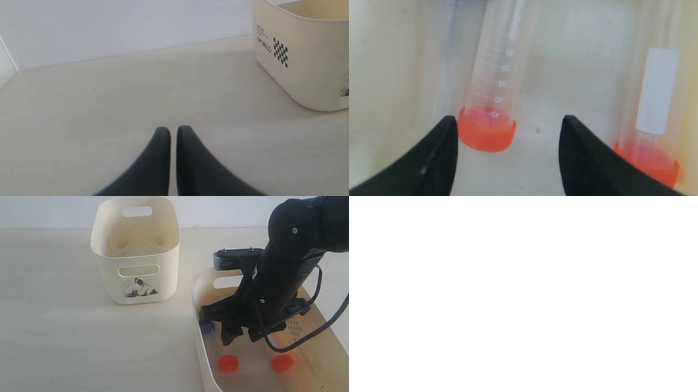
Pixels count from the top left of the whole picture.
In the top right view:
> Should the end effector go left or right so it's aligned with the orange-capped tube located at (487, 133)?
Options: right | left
left
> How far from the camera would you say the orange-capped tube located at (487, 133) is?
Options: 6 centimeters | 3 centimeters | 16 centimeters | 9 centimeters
16 centimeters
